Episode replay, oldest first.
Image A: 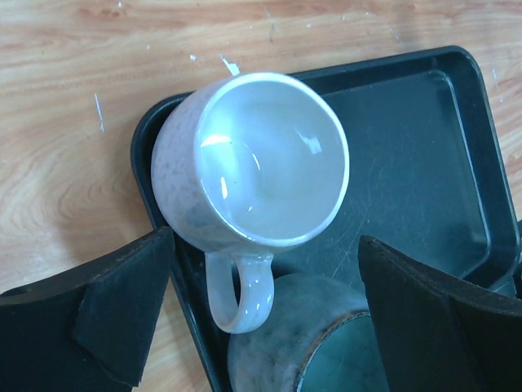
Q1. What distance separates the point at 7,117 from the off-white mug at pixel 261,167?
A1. ~14.3 centimeters

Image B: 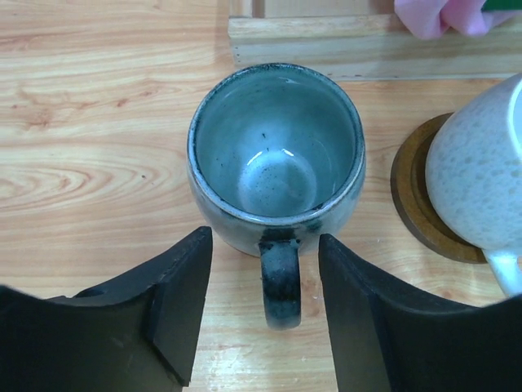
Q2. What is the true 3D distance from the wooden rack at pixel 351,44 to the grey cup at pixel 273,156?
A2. ~9.3 centimeters

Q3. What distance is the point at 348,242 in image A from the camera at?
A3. ~26.3 centimeters

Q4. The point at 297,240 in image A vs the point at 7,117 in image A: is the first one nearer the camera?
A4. Yes

